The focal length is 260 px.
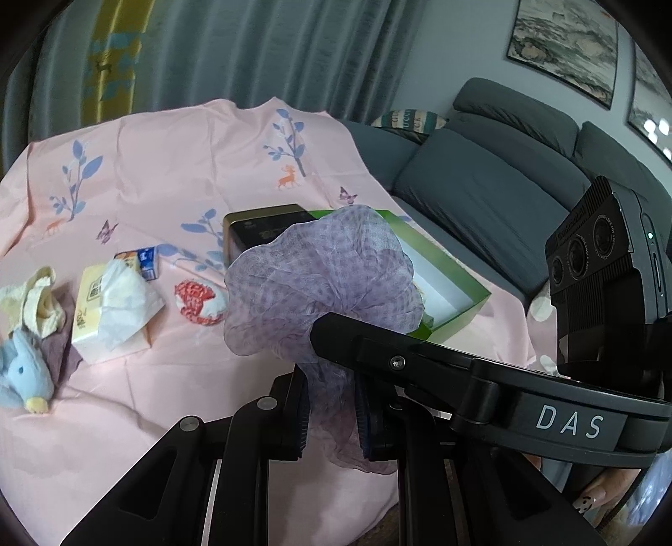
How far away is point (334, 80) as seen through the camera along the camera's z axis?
954 millimetres

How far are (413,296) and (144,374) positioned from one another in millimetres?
272

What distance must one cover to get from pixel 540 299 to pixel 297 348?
0.715 m

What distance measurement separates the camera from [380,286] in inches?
4.55

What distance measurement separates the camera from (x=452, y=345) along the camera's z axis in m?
0.363

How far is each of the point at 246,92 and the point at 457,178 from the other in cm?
91.3

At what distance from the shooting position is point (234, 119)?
53.9 cm

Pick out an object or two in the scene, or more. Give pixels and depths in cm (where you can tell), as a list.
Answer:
- mauve cloth (57, 349)
- red-and-white pouch (200, 300): 27.2 cm
- blue plush toy (21, 374)
- sheer purple scarf (324, 286): 10.1 cm
- grey sofa (504, 177): 68.2 cm
- tissue pack (109, 311)

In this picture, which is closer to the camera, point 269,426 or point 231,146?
point 269,426

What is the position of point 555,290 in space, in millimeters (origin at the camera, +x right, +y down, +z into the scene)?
(130, 1, 111)

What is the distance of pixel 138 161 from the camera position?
1.372 ft

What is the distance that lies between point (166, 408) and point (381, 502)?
8.93 inches

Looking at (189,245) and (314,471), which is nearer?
(314,471)

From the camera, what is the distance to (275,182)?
59.9 centimetres

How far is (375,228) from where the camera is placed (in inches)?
4.71

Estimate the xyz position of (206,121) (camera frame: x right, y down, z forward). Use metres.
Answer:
(-0.322, -0.423, 0.501)

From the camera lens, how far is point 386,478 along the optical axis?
201mm
